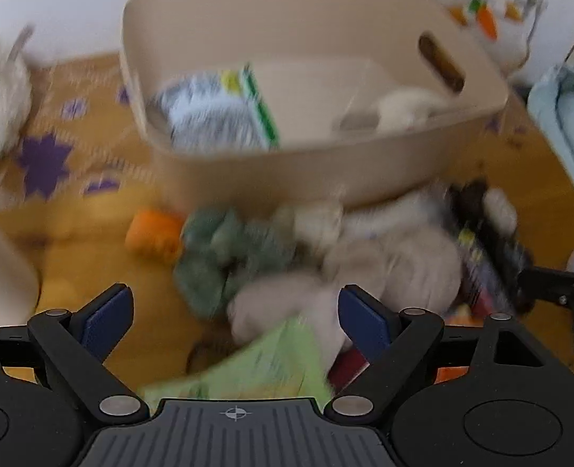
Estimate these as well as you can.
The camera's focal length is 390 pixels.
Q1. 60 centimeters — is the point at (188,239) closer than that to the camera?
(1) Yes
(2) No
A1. 1

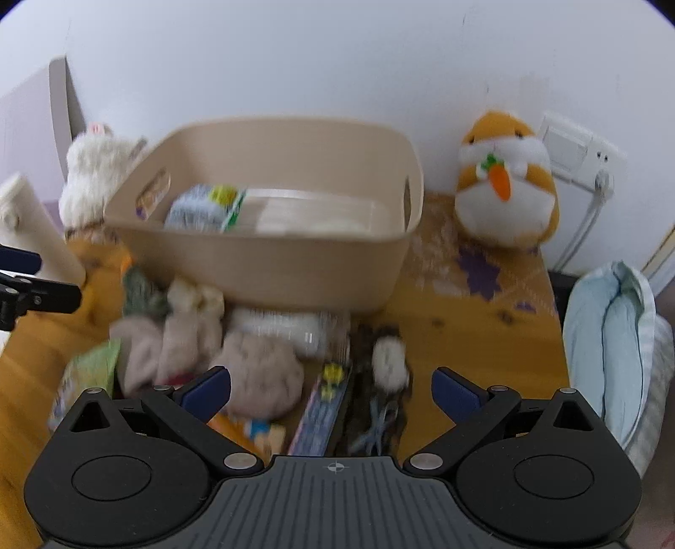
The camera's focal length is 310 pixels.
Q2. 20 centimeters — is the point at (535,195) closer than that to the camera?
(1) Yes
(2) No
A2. 2

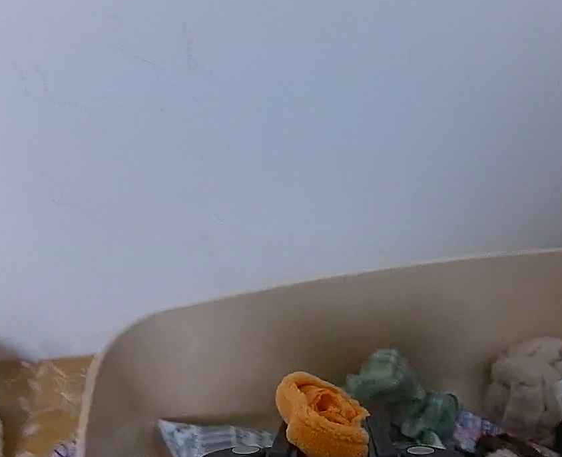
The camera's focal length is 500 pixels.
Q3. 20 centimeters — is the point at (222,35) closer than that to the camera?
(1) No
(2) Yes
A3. 1

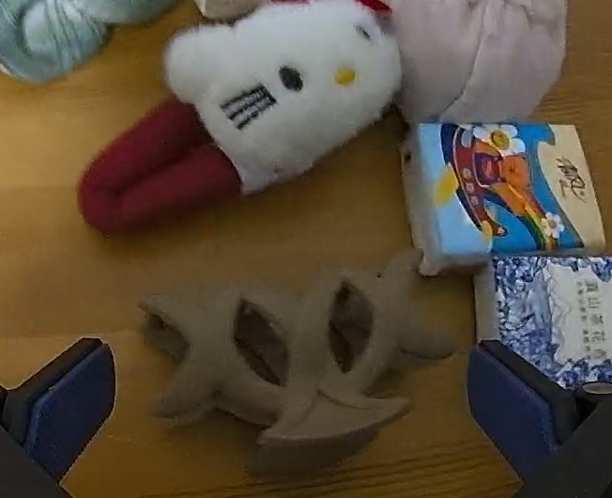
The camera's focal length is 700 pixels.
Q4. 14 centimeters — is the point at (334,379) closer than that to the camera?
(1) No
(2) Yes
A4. 1

